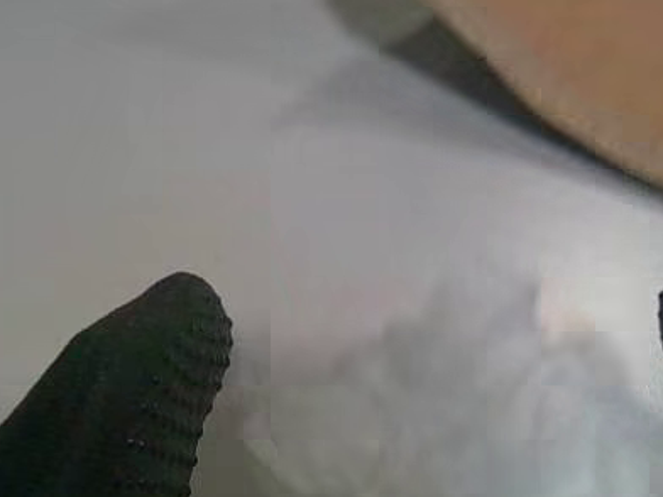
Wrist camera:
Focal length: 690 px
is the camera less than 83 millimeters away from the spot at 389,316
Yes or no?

no

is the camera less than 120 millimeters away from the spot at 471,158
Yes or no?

no

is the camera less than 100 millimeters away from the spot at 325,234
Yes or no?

no

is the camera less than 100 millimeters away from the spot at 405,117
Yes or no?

no

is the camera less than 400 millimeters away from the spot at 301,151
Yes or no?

yes

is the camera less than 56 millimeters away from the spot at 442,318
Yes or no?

no

